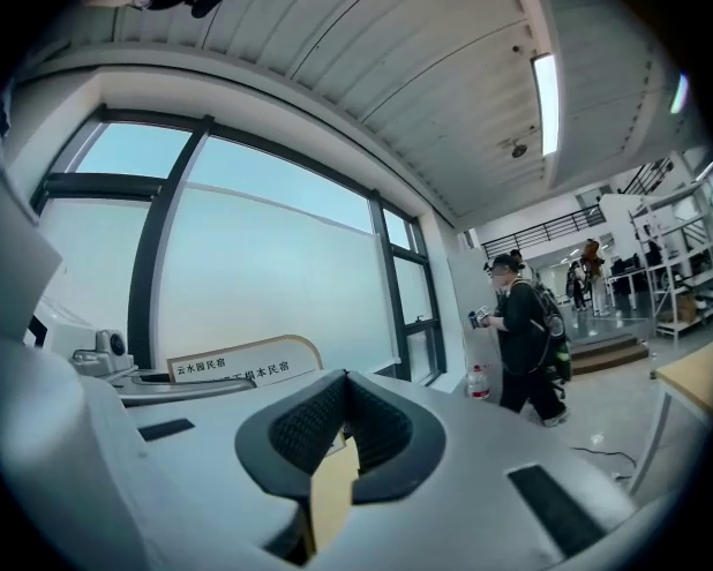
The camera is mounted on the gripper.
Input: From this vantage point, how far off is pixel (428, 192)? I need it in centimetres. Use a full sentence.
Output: Relative to the camera, pixel (428, 192) sits at a depth of 209.9 centimetres.
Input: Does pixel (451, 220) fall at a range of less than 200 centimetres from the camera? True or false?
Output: false
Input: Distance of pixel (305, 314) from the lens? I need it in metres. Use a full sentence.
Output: The camera is separated from pixel (305, 314) by 1.014 metres.
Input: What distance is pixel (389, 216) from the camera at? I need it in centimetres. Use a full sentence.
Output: Pixel (389, 216) has a depth from the camera of 214.6 centimetres.
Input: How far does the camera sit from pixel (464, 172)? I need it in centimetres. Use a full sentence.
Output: Along the camera's viewing axis, pixel (464, 172) is 191.3 centimetres out.
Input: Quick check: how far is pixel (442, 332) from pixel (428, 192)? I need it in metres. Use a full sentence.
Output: Pixel (428, 192) lies at a distance from pixel (442, 332) of about 1.857 metres.
